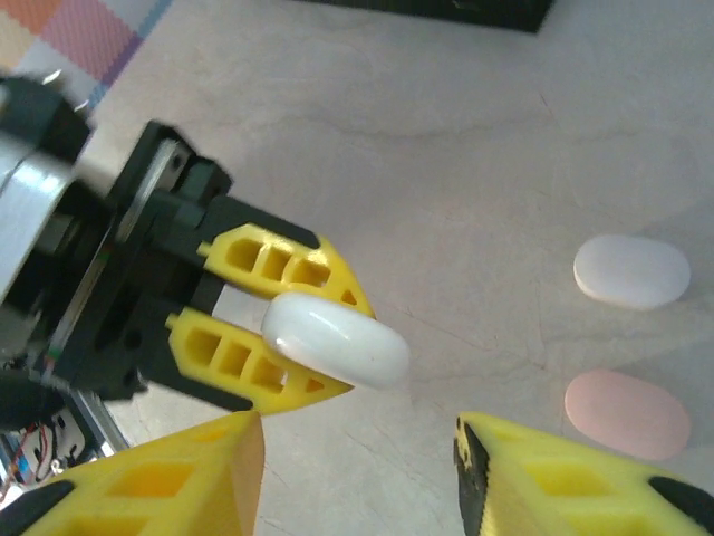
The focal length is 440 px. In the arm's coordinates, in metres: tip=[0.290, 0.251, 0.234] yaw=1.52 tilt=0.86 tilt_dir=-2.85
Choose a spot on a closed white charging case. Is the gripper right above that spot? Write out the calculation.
Closed white charging case: pixel (336, 338)
Spot straight below the gripper: (481, 426)
Offset right in the image: about -0.014 m
Offset up in the image: about 0.025 m
Image right, in the arm's axes = (cos(yaw), sin(yaw)) = (cos(1.52), sin(1.52)) = (0.051, 0.999)
Image up, in the arm's axes = (-sin(yaw), cos(yaw)) = (-0.999, 0.051)
Move = offset right * image right + offset up * image up = -0.014 * (0.051, 0.999) + 0.025 * (-0.999, 0.051) = (-0.026, -0.013) m
Target = tip + move = (0.290, 0.251) + (-0.026, -0.013) = (0.264, 0.238) m
Distance to move = sqrt((-0.026)^2 + (-0.013)^2) = 0.029 m
Lined up (within 0.02 m)? 0.029 >= 0.02, so no
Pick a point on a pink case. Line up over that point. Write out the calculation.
Pink case: pixel (627, 414)
Spot straight below the gripper: (481, 426)
Offset right in the image: about 0.082 m
Offset up in the image: about 0.006 m
Image right, in the arm's axes = (cos(yaw), sin(yaw)) = (cos(1.52), sin(1.52)) = (0.051, 0.999)
Image up, in the arm's axes = (-sin(yaw), cos(yaw)) = (-0.999, 0.051)
Move = offset right * image right + offset up * image up = 0.082 * (0.051, 0.999) + 0.006 * (-0.999, 0.051) = (-0.002, 0.082) m
Target = tip + move = (0.290, 0.251) + (-0.002, 0.082) = (0.288, 0.333) m
Distance to move = sqrt((-0.002)^2 + 0.082^2) = 0.082 m
Lined up to begin with (within 0.02 m)? 0.082 >= 0.02, so no
